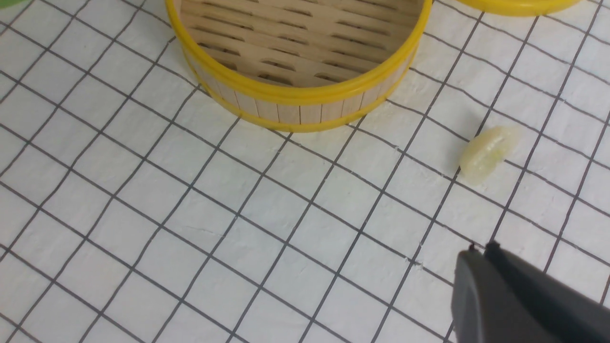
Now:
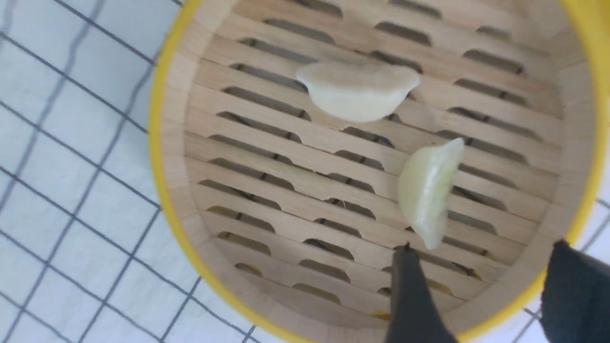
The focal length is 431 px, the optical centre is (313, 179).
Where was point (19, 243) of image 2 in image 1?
[39, 93]
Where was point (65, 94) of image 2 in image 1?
out of view
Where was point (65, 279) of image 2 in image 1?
[72, 117]
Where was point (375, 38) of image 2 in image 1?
out of view
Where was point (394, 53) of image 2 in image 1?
out of view
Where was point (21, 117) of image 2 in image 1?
[61, 10]
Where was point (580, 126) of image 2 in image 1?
out of view
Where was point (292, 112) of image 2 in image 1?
out of view
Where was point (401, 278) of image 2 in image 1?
on the gripper
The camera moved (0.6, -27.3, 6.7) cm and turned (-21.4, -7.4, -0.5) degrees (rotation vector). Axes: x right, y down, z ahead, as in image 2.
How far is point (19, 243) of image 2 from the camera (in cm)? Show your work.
Same point in image 1: (39, 93)
Lens distortion: small
Without the rotation = (39, 93) rotated by (21.4, 7.4, 0.5) degrees = (78, -85)
Parallax in y = -85 - 243 = -328 px
Pixels from centre = -85 - 179 = -264 px
Depth = (focal length * move down - pixels from centre * move ahead) / parallax = (431 * (-27.3) - (-264) * 6.7) / (-328) = (-11766.3 - (-1768.8)) / (-328) = -9997.5 / (-328) = 30.5 cm
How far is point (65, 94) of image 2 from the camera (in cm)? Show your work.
Same point in image 1: out of view, so can't triangulate
Depth by eye ≈ 28.9 cm
